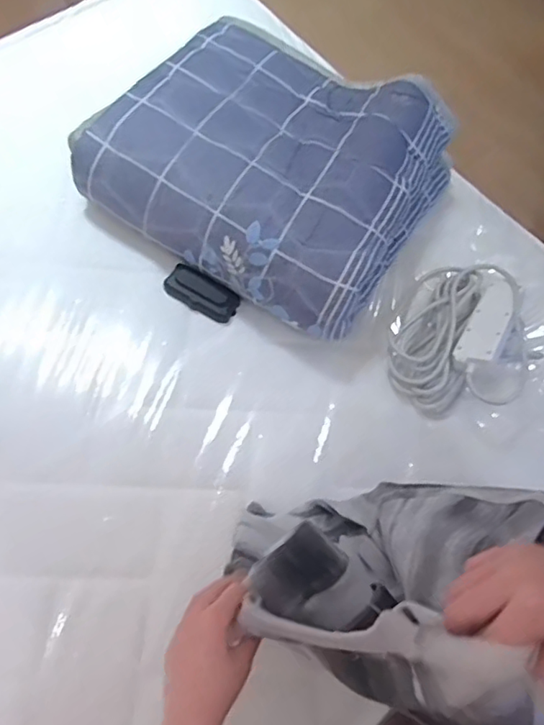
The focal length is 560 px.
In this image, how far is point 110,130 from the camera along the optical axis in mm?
791

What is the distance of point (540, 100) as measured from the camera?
175.7 centimetres

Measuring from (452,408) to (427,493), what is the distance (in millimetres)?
348

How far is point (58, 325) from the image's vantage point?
0.792m

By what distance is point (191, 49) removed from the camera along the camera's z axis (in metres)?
0.883

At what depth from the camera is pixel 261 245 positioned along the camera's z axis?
741 mm

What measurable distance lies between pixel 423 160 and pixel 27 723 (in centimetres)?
87.1

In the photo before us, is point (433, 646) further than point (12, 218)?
No

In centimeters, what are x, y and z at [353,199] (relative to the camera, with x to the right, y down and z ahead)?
(10.8, -21.5, 74.2)

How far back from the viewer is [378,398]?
792mm

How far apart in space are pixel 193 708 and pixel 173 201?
1.961 feet

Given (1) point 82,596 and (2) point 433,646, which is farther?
(1) point 82,596

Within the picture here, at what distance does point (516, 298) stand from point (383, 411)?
0.265m

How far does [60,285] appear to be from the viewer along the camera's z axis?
820mm

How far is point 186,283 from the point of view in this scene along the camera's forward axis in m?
0.826

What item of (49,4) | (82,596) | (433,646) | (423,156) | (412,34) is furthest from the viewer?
(412,34)

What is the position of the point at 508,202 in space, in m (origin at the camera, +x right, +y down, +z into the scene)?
(0.825, -0.559, 1.969)

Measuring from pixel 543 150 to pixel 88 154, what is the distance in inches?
59.98

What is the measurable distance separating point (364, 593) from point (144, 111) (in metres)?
0.696

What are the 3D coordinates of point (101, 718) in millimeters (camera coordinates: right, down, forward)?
(-184, 384, 607)

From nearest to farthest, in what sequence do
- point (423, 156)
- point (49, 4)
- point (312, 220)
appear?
point (312, 220) → point (423, 156) → point (49, 4)

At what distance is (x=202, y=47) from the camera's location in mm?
884

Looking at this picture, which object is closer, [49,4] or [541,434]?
[541,434]
